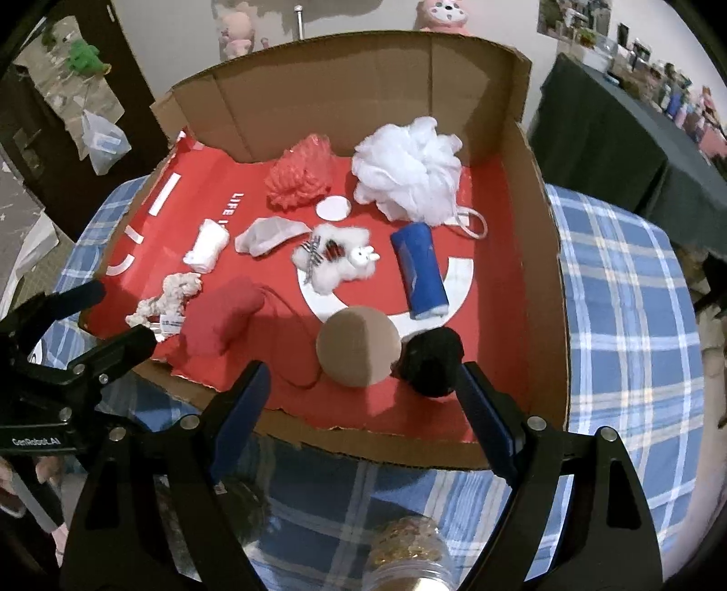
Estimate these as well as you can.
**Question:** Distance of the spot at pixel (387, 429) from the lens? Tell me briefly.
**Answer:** Close to 6.1 in.

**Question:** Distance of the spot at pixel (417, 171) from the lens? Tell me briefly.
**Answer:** Close to 7.5 in.

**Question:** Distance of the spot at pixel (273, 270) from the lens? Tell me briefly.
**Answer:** Close to 8.7 in.

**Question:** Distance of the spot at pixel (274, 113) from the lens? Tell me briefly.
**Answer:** Close to 9.4 in.

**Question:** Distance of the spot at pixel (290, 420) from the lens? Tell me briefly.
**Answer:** Close to 6.0 in.

